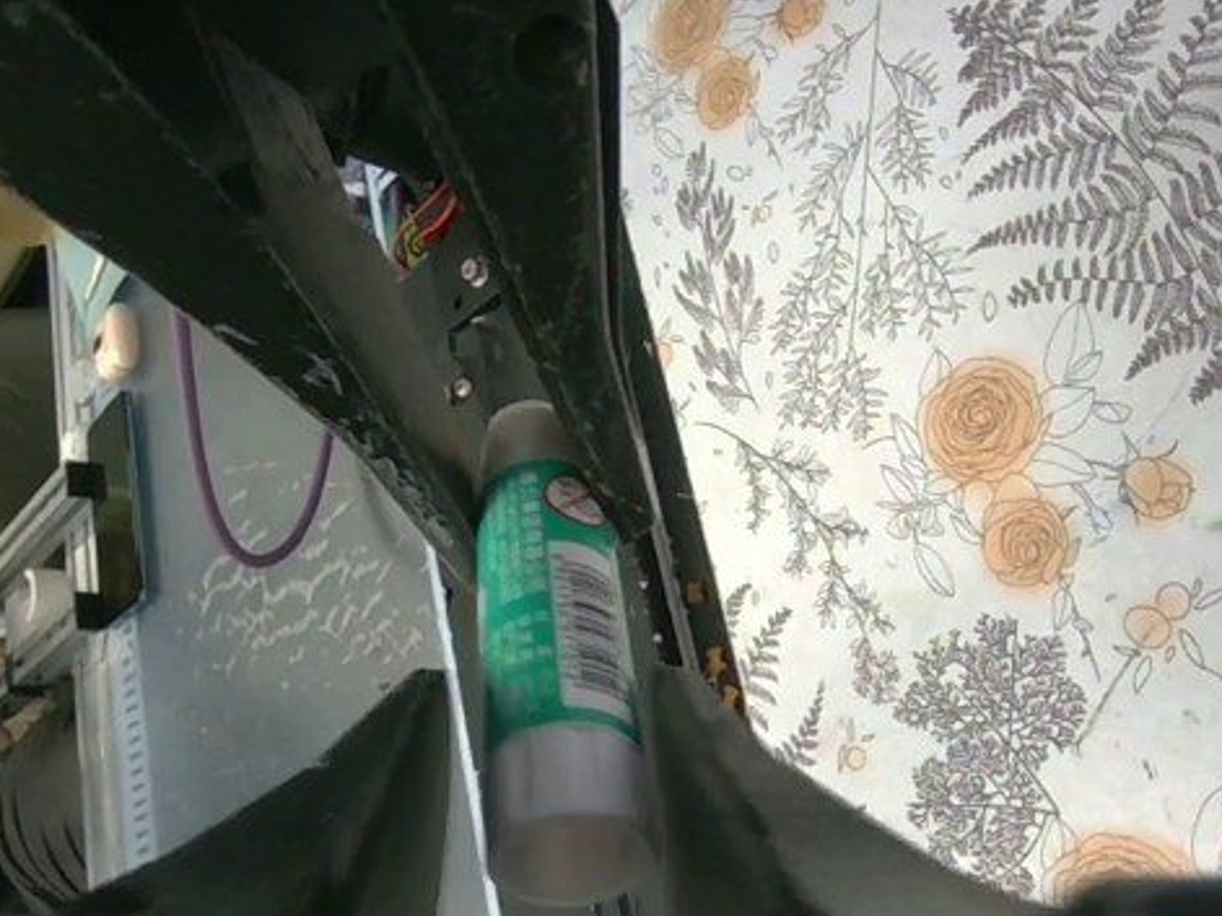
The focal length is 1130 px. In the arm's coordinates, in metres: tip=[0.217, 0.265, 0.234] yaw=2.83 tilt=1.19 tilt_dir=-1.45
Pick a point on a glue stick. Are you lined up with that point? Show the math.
Glue stick: at (564, 759)
Where the gripper would land if lowered vertically: (1167, 691)
Error right in the image: about 0.020 m, ignoring height (the point only appears left of the landing spot because of the viewpoint)
Error up in the image: about -0.007 m
Image right, in the arm's axes = (cos(yaw), sin(yaw)) = (cos(2.83), sin(2.83)) = (-0.952, 0.307)
Image up, in the arm's axes = (-sin(yaw), cos(yaw)) = (-0.307, -0.952)
Move = error right * image right + error up * image up = 0.020 * (-0.952, 0.307) + (-0.007) * (-0.307, -0.952) = (-0.017, 0.013) m
Target = tip + move = (0.217, 0.265) + (-0.017, 0.013) = (0.200, 0.278) m
Distance to move = sqrt((-0.017)^2 + 0.013^2) = 0.021 m
Lined up (within 0.02 m)? 0.021 >= 0.02, so no
